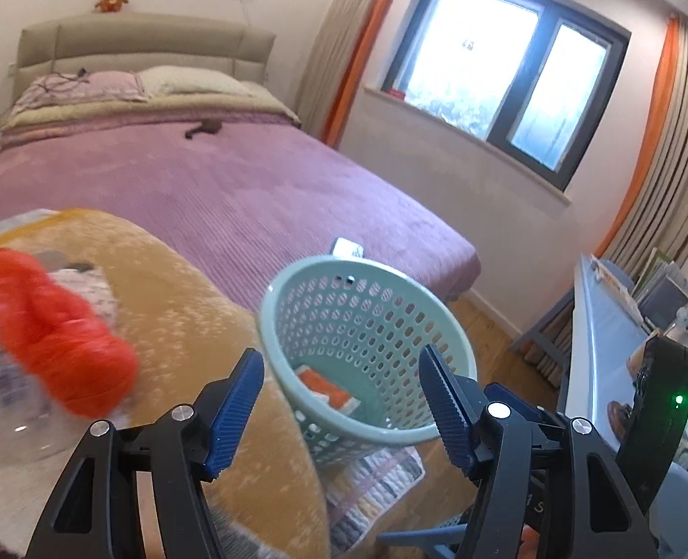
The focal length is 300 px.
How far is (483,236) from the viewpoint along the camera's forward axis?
5.656 feet

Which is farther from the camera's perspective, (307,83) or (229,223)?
(307,83)

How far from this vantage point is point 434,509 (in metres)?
0.804

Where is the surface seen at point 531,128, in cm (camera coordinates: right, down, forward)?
(115.0, -92.0, 143.0)

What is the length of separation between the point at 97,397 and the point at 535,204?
188.5 centimetres

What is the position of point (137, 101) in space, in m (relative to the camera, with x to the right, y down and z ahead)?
(-0.984, -0.843, 1.003)

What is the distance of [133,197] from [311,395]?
72.6 cm

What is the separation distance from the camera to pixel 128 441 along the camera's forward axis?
6.4cm

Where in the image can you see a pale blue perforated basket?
(367,345)

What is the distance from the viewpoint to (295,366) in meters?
0.497

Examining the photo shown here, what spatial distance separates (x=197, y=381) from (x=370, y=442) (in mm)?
148

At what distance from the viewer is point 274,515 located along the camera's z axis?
0.477 feet

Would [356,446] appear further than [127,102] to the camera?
No

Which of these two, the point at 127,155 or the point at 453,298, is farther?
the point at 453,298

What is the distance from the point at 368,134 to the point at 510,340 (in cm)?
176.8

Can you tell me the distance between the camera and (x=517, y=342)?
1.616 metres

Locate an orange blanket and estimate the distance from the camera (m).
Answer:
(184, 305), 0.236 m

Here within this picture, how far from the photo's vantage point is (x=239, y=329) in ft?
0.811

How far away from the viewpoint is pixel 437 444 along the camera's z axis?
100.9cm
